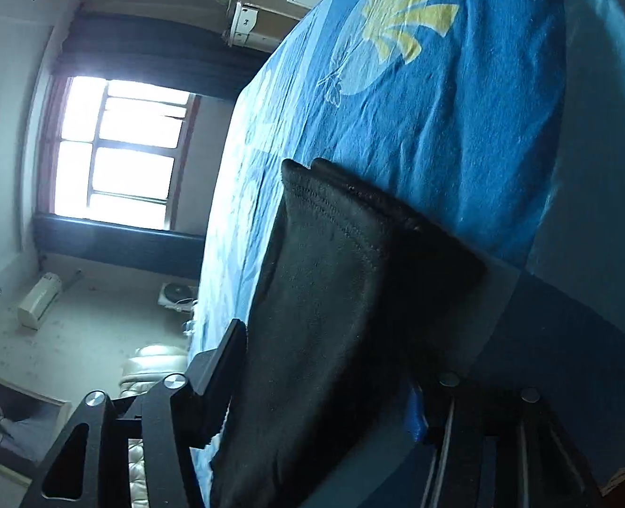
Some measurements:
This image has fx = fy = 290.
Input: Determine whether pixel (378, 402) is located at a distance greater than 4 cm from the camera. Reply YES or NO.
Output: YES
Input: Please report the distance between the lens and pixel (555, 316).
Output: 4.9 cm
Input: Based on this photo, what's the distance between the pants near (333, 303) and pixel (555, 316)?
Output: 8.5 cm
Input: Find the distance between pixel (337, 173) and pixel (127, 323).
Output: 314.8 cm
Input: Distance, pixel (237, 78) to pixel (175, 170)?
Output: 121.3 cm
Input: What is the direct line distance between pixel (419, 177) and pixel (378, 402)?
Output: 8.5 cm
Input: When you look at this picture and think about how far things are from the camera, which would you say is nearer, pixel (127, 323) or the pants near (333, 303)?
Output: the pants near (333, 303)
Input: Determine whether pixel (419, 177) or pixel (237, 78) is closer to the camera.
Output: pixel (419, 177)
